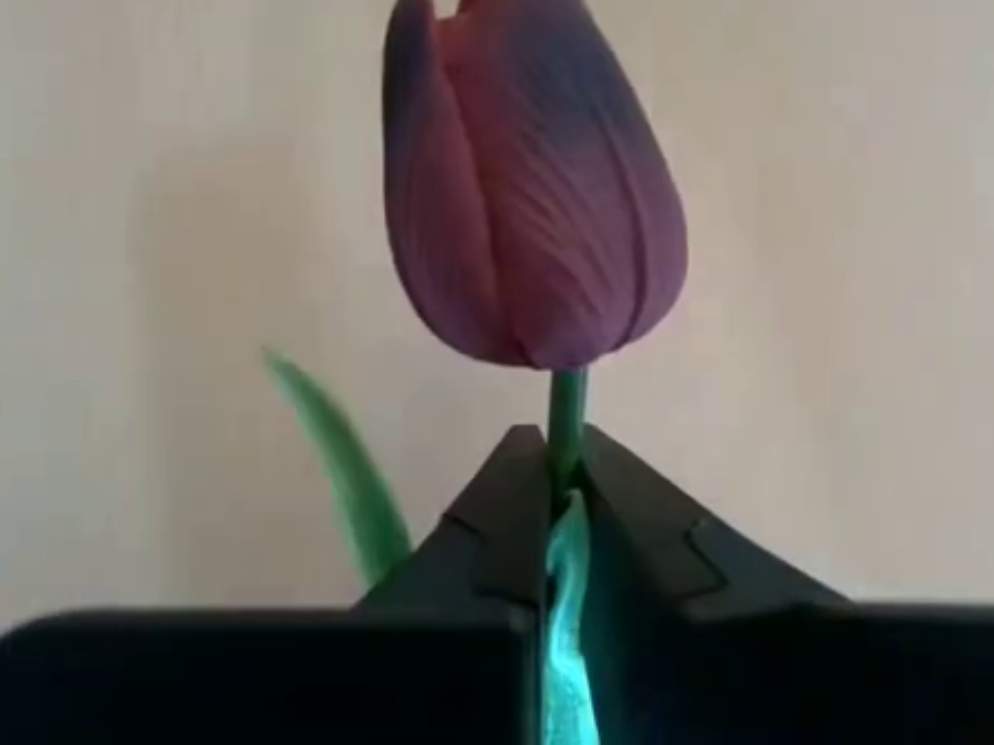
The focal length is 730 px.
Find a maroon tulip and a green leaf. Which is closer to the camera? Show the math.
Maroon tulip: pixel (534, 221), depth ≈ 8.1 cm
Green leaf: pixel (376, 532), depth ≈ 15.9 cm
Comparison: 8.1 < 15.9
Closer: maroon tulip
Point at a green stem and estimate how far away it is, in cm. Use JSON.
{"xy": [565, 419], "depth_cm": 9.8}
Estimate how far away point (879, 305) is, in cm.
17.5
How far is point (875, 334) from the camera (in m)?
0.173
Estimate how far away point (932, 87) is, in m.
0.189
